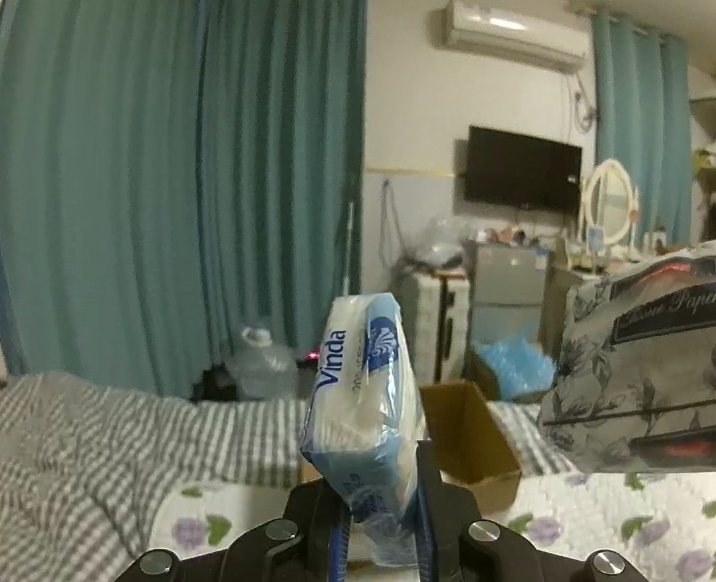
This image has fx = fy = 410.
How far is the surface at 355,431 from the surface at 527,275? Measure in feet. Leave out the unit.
6.8

Depth check: which is nearer the camera, the surface at 259,153 or the surface at 355,431?
surface at 355,431

depth from camera for the surface at 240,261
Measure in feet. Leave out the unit.
7.6

I want to know how far the surface at 143,457 is from the camera. Measure in feet. Leave out the unit.
1.7

Work out whether the surface at 125,282 or the surface at 355,512 is the more distant one.
surface at 125,282

What's the range from the camera to the surface at 527,275? Measure in feet. Leave out the unit.
6.4

How far would I have to move to get from the surface at 355,512 to the surface at 143,457 in a straight line? Measure in feet. Leave out the unit.
1.9

